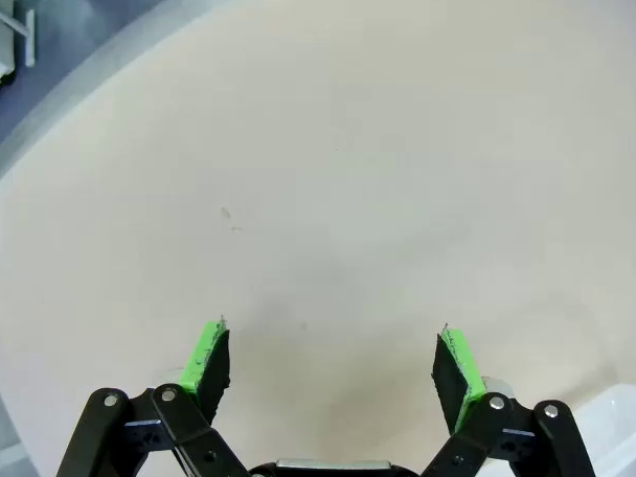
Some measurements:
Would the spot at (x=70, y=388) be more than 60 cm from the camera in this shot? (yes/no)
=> No
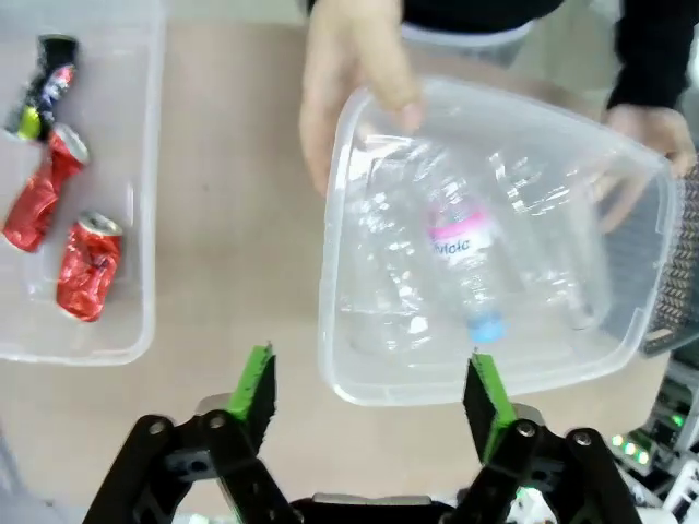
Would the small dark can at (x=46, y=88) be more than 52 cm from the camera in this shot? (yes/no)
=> No
